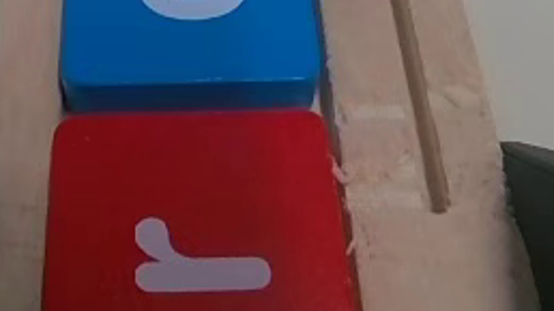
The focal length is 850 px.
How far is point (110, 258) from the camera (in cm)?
8.9
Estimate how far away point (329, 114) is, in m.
0.106
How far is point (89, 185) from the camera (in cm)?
9.4
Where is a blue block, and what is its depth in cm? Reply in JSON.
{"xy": [192, 13], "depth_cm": 10.8}
